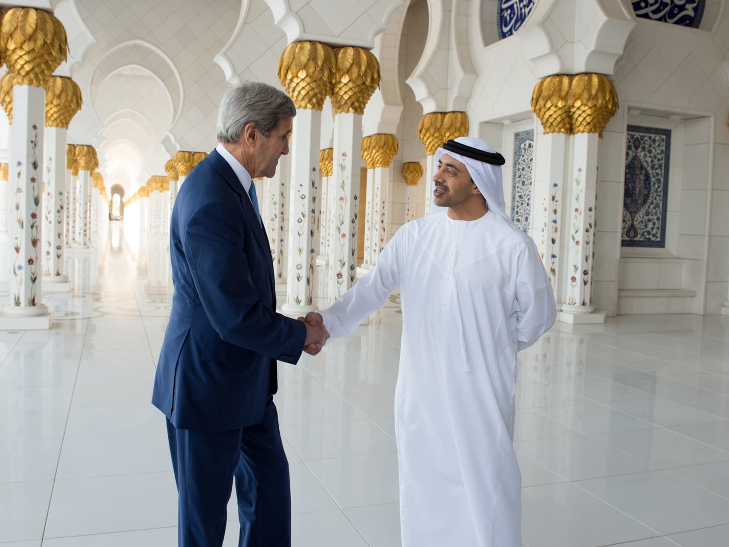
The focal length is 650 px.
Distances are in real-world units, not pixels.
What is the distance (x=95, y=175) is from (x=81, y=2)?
9.83 metres

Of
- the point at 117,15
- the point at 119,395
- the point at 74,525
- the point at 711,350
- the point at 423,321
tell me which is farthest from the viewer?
the point at 117,15

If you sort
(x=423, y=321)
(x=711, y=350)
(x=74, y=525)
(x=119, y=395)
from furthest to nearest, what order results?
(x=711, y=350) > (x=119, y=395) > (x=74, y=525) > (x=423, y=321)

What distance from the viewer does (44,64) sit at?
508cm

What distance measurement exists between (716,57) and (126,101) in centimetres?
1365

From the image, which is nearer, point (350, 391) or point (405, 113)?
point (350, 391)

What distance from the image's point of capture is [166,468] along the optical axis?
2.50 meters

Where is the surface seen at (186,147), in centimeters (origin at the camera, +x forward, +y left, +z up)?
(1064, 296, 210)

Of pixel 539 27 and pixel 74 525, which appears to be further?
pixel 539 27

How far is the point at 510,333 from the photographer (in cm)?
169

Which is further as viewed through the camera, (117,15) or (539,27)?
(117,15)

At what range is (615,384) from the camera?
4271mm

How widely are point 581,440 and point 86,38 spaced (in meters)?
7.51

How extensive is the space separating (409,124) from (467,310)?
37.1ft

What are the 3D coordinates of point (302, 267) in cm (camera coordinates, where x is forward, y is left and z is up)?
(593, 57, 6)

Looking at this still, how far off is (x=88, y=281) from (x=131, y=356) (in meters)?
4.75

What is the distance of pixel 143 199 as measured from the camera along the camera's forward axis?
108 ft

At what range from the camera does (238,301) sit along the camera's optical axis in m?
1.33

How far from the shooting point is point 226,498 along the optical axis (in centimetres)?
147

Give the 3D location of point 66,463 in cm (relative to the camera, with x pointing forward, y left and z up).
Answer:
(251, 116, -74)

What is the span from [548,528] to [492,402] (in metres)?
0.83

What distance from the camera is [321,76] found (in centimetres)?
579

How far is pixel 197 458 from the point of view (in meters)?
1.43
